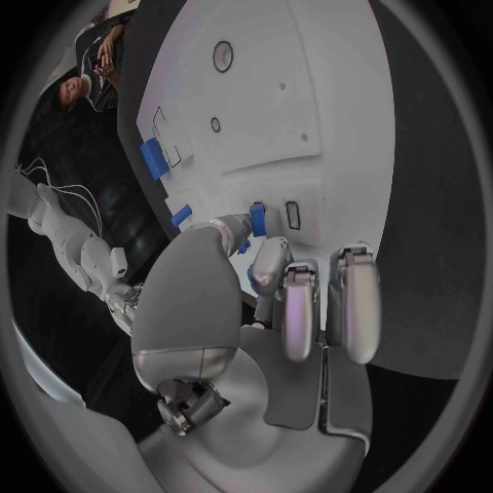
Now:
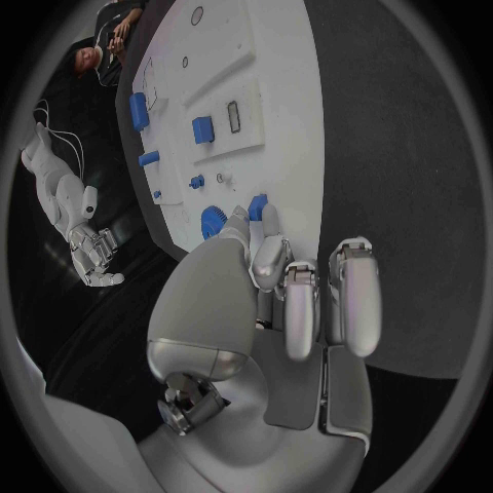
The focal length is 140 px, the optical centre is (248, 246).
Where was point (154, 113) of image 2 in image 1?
[175, 162]
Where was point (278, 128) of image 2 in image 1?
[338, 234]
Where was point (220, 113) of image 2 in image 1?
[275, 205]
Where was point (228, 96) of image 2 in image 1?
[287, 193]
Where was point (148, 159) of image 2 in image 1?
[180, 218]
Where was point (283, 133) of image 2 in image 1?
[343, 238]
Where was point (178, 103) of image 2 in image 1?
[209, 164]
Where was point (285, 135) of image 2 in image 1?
[343, 240]
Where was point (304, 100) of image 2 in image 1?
[368, 217]
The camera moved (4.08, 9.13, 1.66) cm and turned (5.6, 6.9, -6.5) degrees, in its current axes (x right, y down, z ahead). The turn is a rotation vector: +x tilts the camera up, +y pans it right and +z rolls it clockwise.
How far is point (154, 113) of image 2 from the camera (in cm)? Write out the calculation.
In image 1: (175, 162)
Lens distortion: too large to triangulate
Estimated depth ≈ 18.1 cm
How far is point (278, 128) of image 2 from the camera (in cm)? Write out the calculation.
In image 1: (338, 234)
Lens distortion: too large to triangulate
Estimated depth ≈ 10.2 cm
